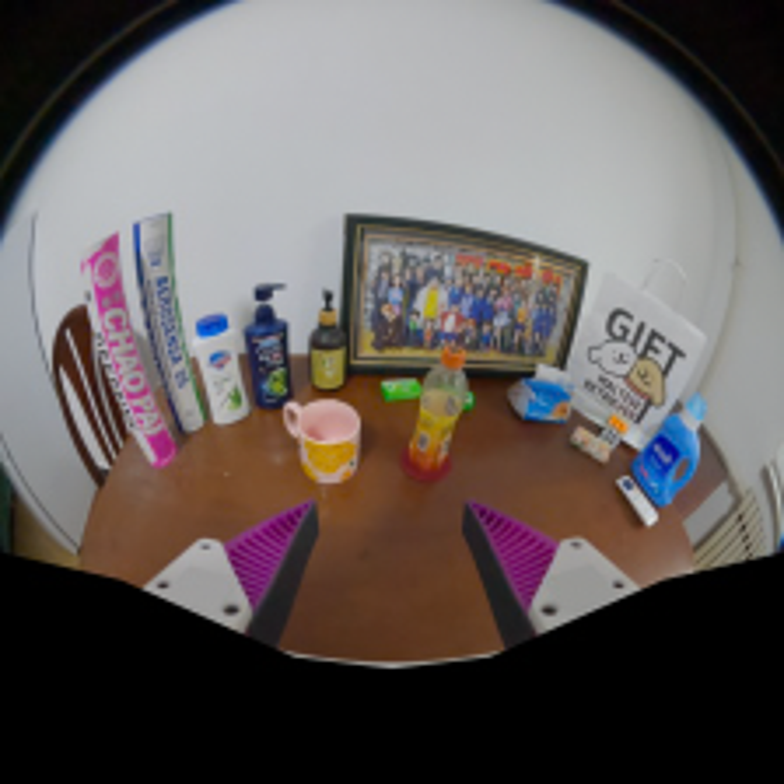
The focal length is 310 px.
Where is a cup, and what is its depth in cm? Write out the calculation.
Location: (323, 432)
Endpoints: (322, 400), (322, 481)
Apparent size = 481 - 400 = 81 px
Physical size: about 12.4 cm
Distance = focal length * physical size / apparent size = 310 * 12.4 / 81 = 47.5 cm
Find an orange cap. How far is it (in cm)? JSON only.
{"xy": [453, 358], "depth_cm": 37.2}
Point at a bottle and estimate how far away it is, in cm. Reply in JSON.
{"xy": [264, 337], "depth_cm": 48.1}
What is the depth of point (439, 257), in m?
0.61
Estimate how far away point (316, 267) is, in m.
0.63
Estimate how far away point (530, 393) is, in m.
0.61
